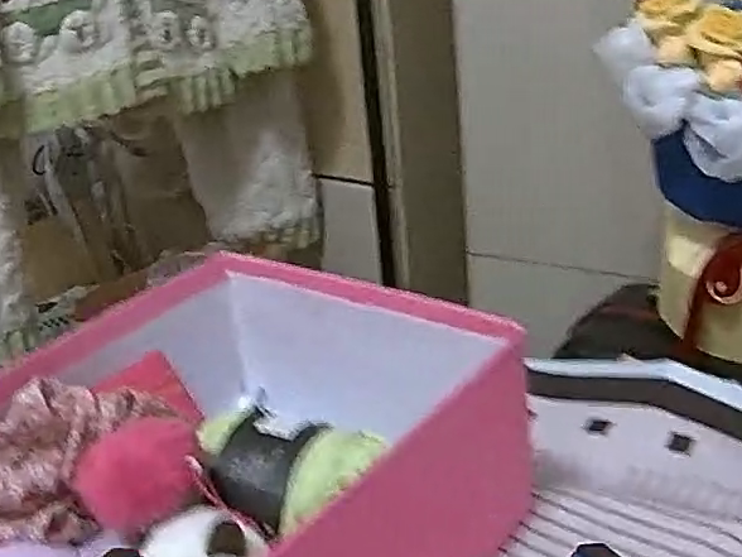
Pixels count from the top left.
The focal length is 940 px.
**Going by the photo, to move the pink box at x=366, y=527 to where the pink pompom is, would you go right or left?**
Left.

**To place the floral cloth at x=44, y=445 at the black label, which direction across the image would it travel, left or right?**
Right.

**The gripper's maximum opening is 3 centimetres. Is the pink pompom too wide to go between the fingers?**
Yes.

